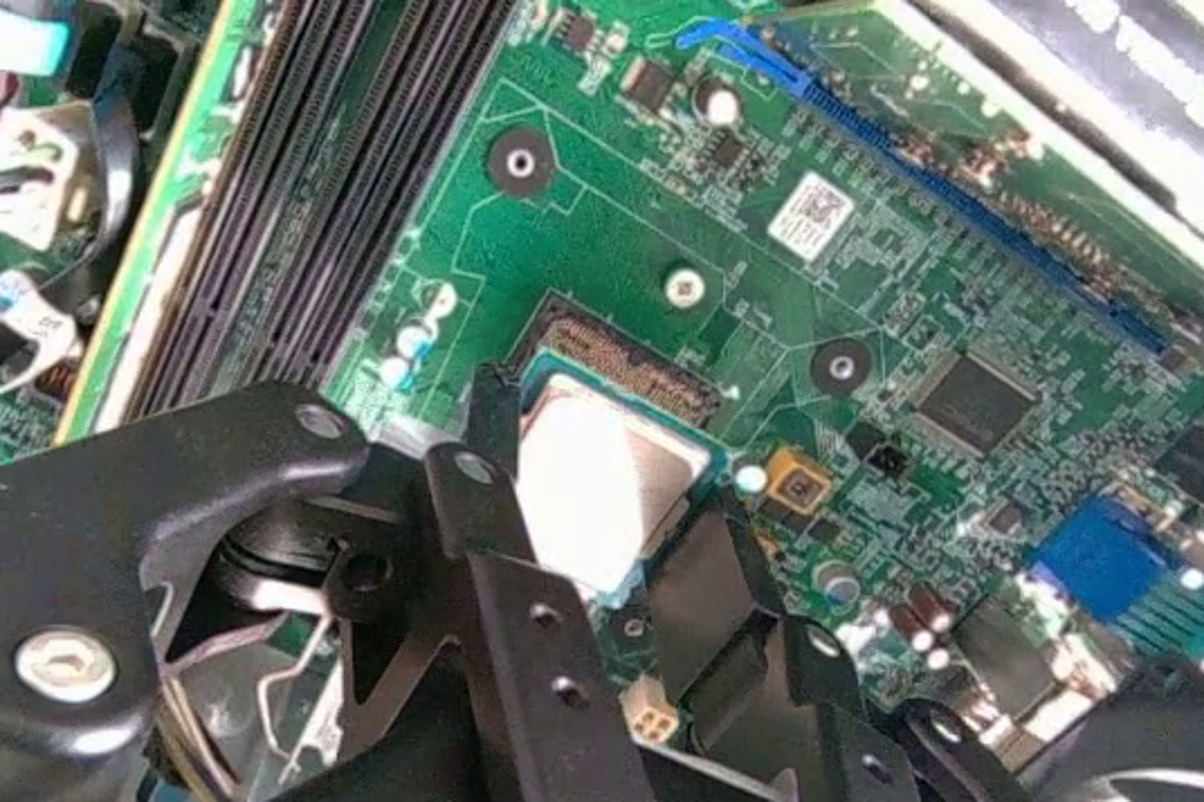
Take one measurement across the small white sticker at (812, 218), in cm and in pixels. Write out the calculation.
True size ≈ 1.2 cm
Edges: (787, 200), (836, 235)
Size in the image = √((836 - 787)² + (235 - 200)²) = 60 px
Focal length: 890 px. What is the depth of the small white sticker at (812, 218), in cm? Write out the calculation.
Distance = focal length × true size / size in the image = 890 × 1.2 / 60 = 17.8 cm
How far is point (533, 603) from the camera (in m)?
0.089
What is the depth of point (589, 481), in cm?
15.1
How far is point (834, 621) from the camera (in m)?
0.211
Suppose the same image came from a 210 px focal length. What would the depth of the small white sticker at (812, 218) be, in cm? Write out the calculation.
Distance = focal length × true size / size in the image = 210 × 1.2 / 60 = 4.2 cm
